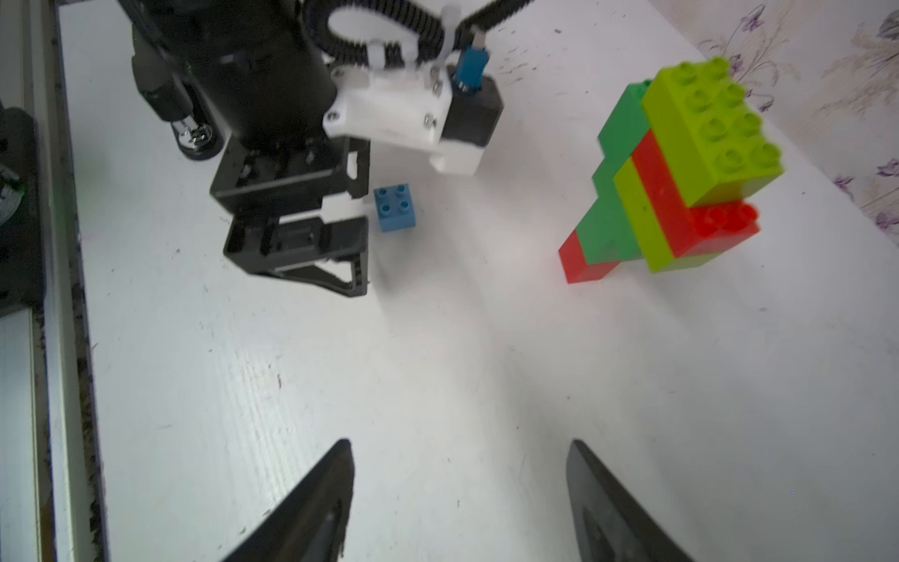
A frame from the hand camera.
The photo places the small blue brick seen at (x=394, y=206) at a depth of 28.1 cm.
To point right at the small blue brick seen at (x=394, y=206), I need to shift 5.4 cm left and 1.6 cm up.
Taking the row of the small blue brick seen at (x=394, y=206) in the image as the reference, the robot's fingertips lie below it.
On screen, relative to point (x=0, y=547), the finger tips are higher.
